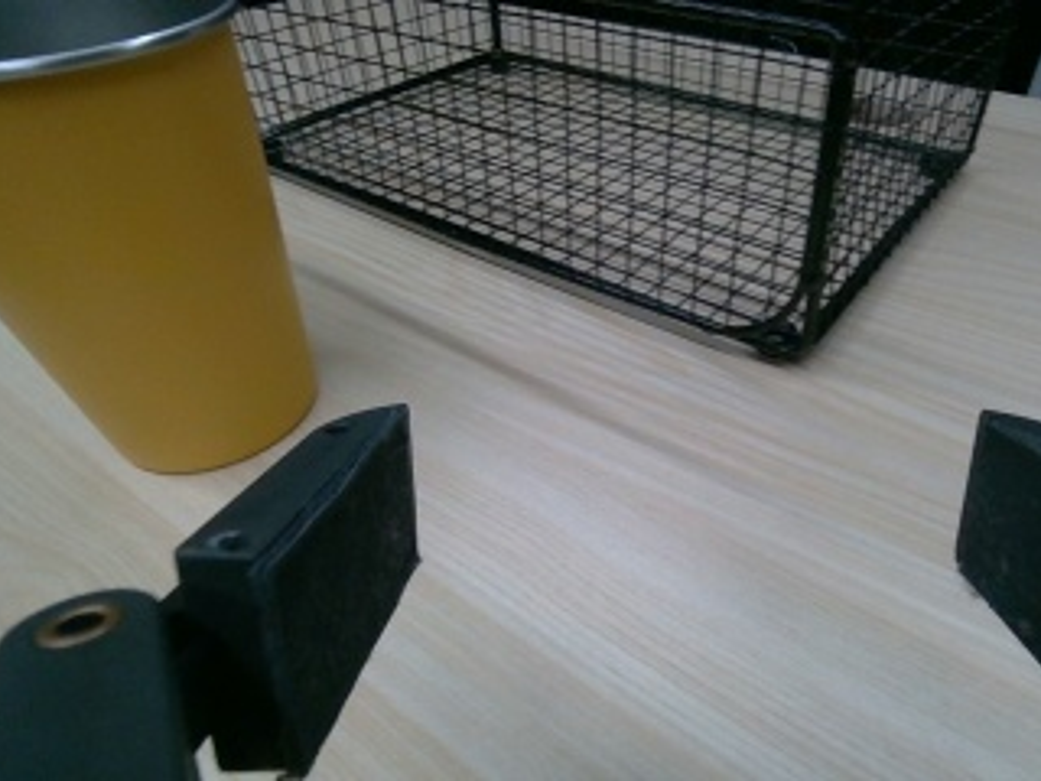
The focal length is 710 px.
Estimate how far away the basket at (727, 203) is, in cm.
34.1
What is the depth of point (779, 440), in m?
0.213
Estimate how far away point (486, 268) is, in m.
0.287
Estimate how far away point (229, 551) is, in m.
0.060
